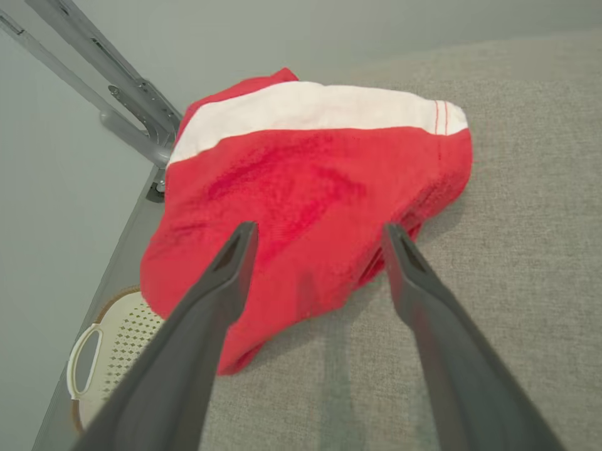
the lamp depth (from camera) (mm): Lamp not found
